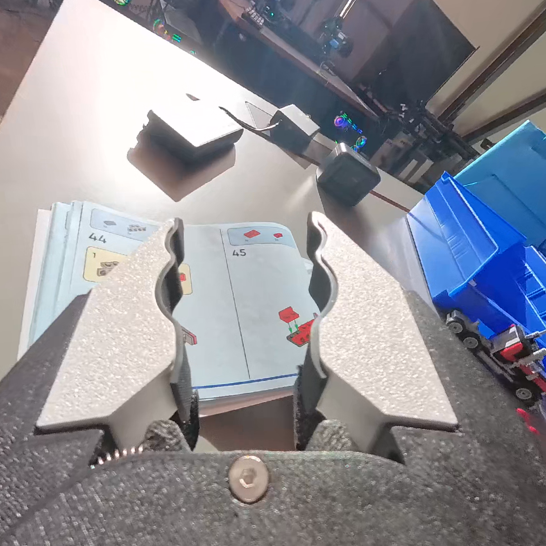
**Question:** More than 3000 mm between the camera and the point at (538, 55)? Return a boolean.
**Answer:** true

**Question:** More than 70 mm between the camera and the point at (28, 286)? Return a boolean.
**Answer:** true

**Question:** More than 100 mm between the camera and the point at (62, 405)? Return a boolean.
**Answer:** false

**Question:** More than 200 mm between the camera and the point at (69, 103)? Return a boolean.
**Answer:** true

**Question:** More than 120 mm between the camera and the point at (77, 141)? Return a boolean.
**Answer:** true

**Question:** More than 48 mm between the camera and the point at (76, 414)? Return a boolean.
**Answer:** true

